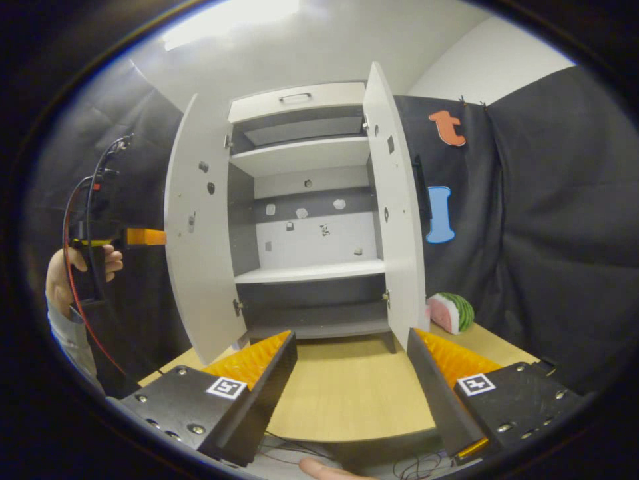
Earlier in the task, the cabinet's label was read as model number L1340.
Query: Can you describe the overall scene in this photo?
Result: A small white and grey cabinet stands on a light wooden surface with both of its doors wide open and its shelves empty. Black fabric hangs around it, with a cut-out letter shape and a blue shape on the right. Gripper jaws with orange pads reach in from the bottom, and a hand is holding another device on the left.
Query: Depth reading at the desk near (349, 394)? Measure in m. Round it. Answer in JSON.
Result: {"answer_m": 0.45}
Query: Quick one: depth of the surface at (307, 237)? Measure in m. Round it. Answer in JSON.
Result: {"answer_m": 0.87}
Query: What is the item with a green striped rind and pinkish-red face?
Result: A cut watermelon, perhaps a toy
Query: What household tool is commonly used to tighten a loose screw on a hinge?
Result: A screwdriver
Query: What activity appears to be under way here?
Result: Opening or closing cabinet doors with grippers
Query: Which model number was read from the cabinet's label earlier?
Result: L1340
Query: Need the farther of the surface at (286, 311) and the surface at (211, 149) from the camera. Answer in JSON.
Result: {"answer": "surface at (286, 311)"}
